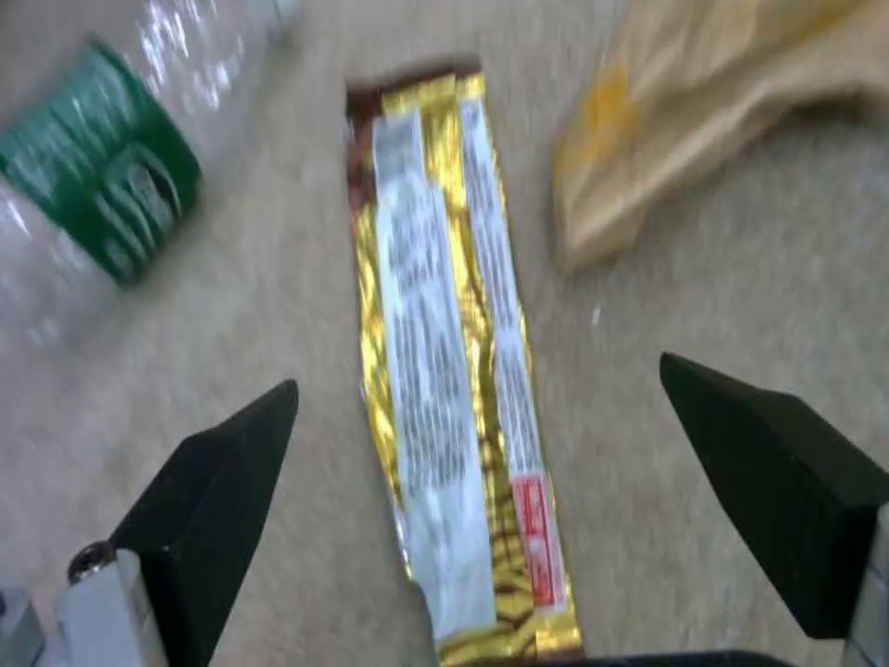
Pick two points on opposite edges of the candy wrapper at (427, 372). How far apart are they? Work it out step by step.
True span ≈ 6.9 cm
Edges: (363, 384), (529, 355)
Span in the image = √((529 − 363)² + (384 − 355)²) = 169 px
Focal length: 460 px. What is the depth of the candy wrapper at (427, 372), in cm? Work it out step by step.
Depth = focal length × true span ÷ span in the image = 460 × 6.9 ÷ 169 = 18.8 cm
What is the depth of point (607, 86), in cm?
17.1
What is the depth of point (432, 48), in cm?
24.7
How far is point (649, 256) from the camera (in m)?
0.20
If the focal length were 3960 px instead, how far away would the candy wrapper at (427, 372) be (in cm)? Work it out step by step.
Depth = focal length × true span ÷ span in the image = 3960 × 6.9 ÷ 169 = 161.7 cm
